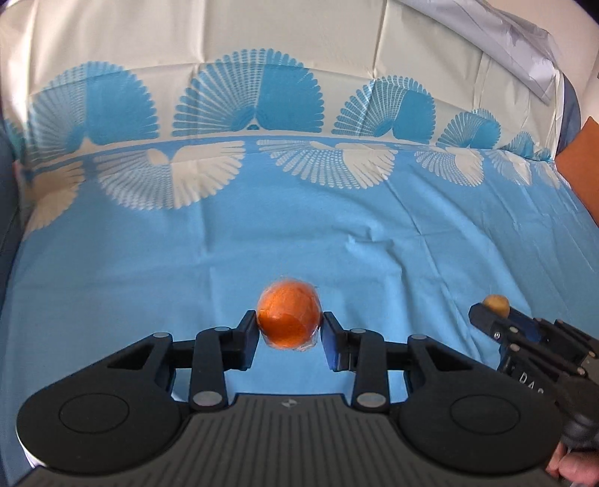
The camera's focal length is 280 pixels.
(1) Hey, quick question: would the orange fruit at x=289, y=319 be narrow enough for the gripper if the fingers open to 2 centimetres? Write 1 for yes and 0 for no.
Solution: 0
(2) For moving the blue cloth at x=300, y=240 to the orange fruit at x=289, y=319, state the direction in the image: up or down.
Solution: Down.
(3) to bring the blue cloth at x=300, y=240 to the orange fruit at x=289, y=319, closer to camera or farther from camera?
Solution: Closer.
